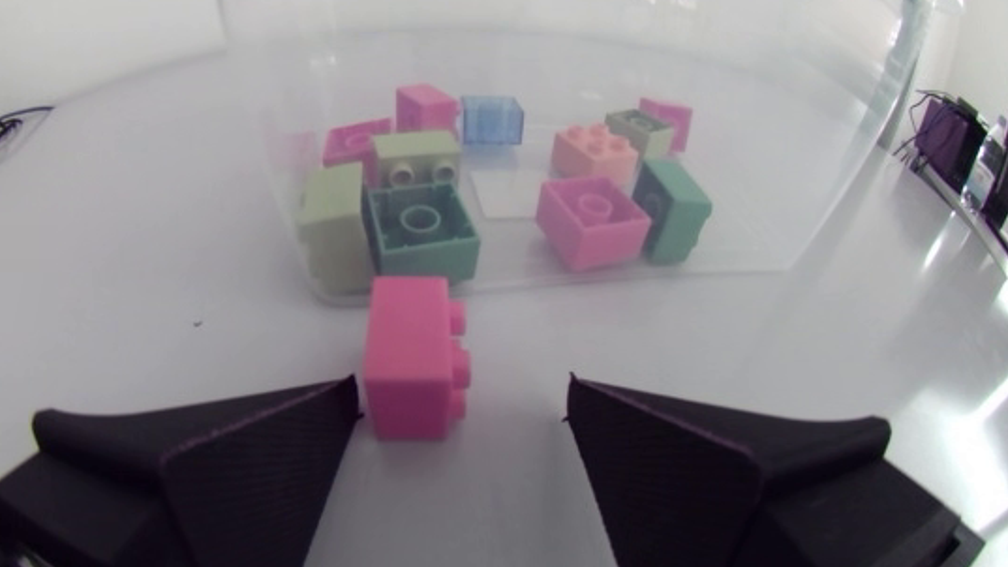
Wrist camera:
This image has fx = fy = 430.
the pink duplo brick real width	0.9 inches
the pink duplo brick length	1.7 inches
